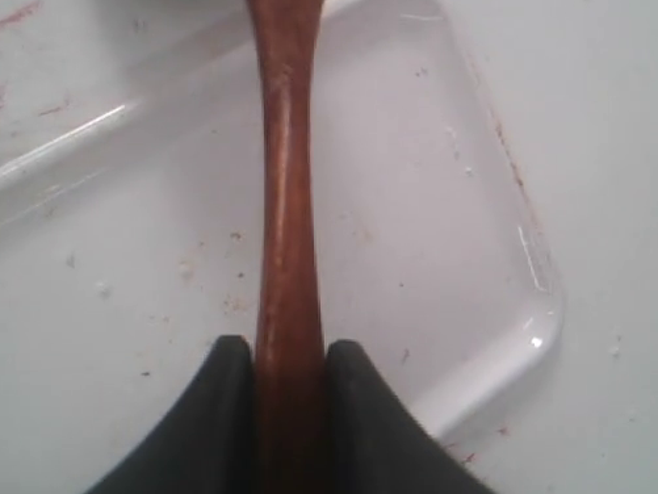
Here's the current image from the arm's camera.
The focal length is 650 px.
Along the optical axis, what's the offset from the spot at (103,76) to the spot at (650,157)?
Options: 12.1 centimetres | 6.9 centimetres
12.1 centimetres
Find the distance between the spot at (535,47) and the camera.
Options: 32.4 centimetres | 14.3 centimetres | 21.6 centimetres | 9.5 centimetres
32.4 centimetres
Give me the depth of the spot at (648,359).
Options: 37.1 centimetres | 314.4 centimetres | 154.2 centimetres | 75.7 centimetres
37.1 centimetres
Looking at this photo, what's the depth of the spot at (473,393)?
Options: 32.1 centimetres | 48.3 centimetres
32.1 centimetres
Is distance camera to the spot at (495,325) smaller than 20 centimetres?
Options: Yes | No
No
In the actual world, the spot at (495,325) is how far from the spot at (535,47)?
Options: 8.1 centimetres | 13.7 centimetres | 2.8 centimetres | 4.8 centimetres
13.7 centimetres
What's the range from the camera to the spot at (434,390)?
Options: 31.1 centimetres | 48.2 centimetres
31.1 centimetres
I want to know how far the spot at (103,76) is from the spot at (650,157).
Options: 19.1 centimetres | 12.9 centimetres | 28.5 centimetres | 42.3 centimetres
28.5 centimetres
